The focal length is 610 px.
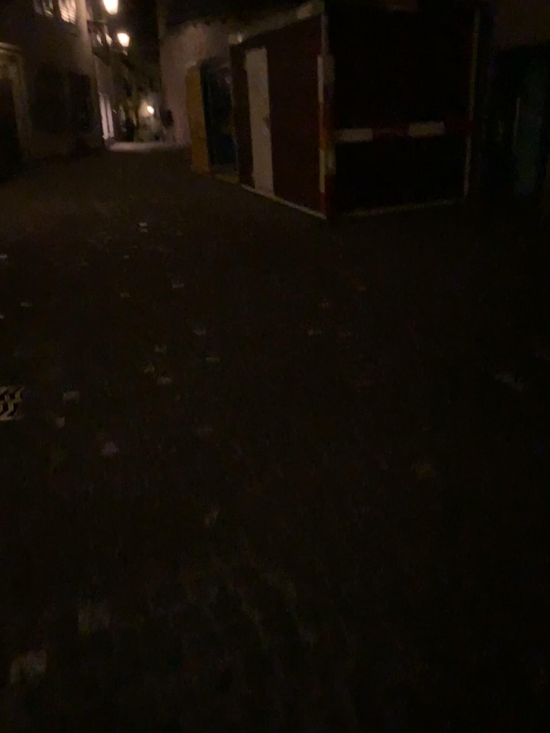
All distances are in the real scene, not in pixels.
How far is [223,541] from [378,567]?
526 mm

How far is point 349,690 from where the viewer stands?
61.0 inches

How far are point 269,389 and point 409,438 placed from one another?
2.74ft

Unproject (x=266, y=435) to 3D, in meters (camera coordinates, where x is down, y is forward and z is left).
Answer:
(0.35, 2.75, 0.03)

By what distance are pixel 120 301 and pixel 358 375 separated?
7.83 ft

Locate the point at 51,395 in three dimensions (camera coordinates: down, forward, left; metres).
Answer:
(0.20, 3.31, 1.20)

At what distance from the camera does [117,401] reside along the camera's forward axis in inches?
125

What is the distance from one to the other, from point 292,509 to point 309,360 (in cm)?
138

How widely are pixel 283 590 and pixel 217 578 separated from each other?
0.71 feet

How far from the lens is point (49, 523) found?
2.24m

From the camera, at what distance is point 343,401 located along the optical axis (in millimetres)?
2998

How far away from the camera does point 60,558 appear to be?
6.74 ft

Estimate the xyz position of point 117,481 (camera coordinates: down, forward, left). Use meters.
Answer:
(0.50, 2.48, 0.64)

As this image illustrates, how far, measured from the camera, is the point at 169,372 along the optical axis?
3480 mm

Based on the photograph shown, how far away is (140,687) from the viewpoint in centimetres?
158

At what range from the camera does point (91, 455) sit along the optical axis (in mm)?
2691

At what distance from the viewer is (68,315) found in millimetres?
4648
